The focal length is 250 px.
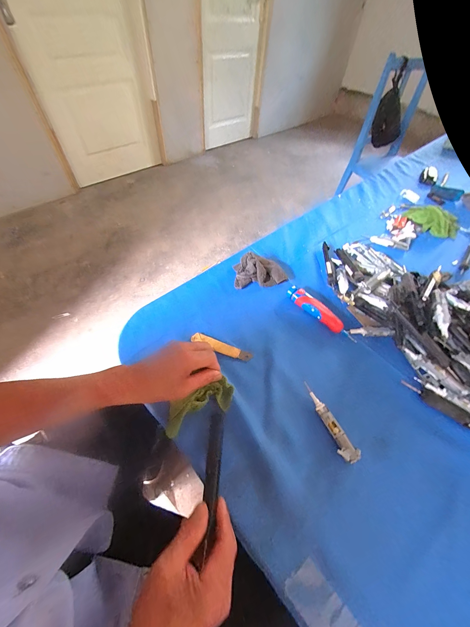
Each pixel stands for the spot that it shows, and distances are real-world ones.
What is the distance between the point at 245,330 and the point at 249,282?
0.12 metres

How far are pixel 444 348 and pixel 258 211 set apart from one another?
1.69 m

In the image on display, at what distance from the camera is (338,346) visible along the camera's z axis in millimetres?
466

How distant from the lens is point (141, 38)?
1.59 metres

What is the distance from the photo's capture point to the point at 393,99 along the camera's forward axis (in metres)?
1.27

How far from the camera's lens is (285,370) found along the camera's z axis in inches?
17.23

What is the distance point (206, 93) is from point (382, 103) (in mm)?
1485

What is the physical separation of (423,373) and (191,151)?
8.719ft

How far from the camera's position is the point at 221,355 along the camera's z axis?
436mm

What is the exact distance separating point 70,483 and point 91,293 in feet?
3.76

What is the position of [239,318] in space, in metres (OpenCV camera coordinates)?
(0.009, 0.010, 0.499)

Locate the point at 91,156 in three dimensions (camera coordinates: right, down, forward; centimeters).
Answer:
(-114.5, -125.4, 197.6)

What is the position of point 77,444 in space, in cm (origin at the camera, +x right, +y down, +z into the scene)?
(-31.5, 26.2, 49.7)

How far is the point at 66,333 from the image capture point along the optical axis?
115.4cm

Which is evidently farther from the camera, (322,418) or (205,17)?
(205,17)

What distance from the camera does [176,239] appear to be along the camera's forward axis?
1.59 meters

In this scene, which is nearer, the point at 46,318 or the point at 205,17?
the point at 46,318

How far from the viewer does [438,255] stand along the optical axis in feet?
2.15

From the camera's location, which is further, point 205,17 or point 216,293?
point 205,17

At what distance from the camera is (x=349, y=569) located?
0.945ft

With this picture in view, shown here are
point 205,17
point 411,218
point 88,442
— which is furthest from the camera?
point 205,17

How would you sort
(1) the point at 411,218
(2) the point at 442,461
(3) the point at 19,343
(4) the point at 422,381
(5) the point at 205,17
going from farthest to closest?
(5) the point at 205,17
(3) the point at 19,343
(1) the point at 411,218
(4) the point at 422,381
(2) the point at 442,461

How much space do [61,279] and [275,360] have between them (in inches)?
56.21
